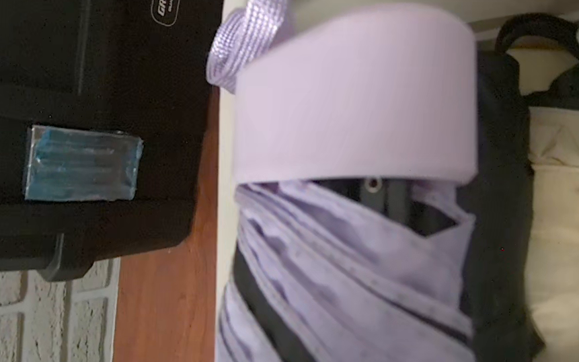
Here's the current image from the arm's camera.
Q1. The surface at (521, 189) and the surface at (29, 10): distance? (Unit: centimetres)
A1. 29.2 centimetres

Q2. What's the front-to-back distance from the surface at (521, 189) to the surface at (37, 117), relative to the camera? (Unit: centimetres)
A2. 15.2 centimetres

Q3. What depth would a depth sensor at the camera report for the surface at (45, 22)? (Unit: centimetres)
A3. 29.8 centimetres

